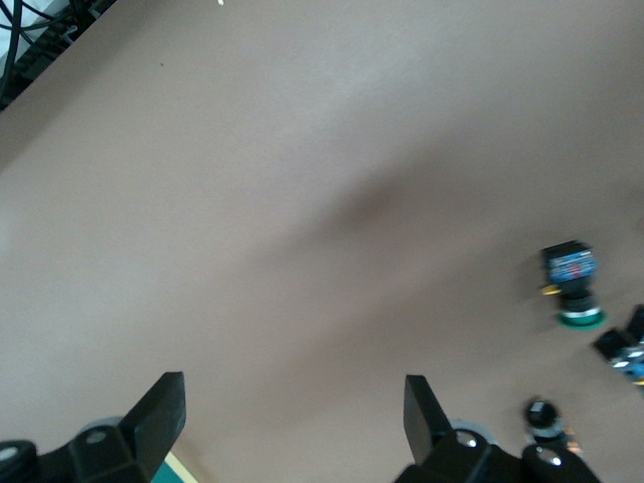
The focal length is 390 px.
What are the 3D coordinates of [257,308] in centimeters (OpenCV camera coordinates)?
(-7.5, 7.3, 43.2)

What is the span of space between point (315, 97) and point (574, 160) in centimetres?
24.1

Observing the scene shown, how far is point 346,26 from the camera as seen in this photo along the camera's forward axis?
33.7 centimetres

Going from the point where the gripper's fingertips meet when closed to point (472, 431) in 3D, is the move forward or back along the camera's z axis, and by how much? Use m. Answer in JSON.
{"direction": "back", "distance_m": 0.056}

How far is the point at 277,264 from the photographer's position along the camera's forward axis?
0.413 meters

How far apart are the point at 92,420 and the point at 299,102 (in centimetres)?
49.2

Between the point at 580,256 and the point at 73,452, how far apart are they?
386 mm

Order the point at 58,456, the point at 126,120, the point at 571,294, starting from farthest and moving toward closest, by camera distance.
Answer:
the point at 126,120, the point at 571,294, the point at 58,456

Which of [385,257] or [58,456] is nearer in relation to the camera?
[58,456]

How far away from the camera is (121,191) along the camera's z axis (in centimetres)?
40.9

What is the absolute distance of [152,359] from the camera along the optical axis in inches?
18.59

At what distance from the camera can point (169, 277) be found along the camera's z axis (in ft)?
1.423

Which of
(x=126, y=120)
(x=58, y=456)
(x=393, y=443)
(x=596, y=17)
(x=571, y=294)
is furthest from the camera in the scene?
(x=393, y=443)

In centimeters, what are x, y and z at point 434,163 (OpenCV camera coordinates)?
(10.2, -7.4, 36.2)

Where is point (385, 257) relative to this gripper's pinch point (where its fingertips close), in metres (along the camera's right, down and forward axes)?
(0.073, -0.045, 0.232)

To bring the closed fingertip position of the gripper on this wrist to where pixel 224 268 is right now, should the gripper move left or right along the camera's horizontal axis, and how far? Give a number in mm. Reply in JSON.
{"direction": "left", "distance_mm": 97}

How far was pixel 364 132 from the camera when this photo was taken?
36.2cm

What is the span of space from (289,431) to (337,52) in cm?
42.8

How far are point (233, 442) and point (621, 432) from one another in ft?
1.480

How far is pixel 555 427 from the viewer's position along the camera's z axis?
1.312ft

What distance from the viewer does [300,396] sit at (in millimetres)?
462

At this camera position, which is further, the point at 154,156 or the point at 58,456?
the point at 154,156

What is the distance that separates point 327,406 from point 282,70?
0.369 m

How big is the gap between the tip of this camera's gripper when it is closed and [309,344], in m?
0.280

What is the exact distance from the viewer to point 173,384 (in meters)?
0.139

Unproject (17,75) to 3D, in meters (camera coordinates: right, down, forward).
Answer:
(-0.310, -0.169, 0.391)

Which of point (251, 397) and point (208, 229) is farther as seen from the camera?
point (251, 397)
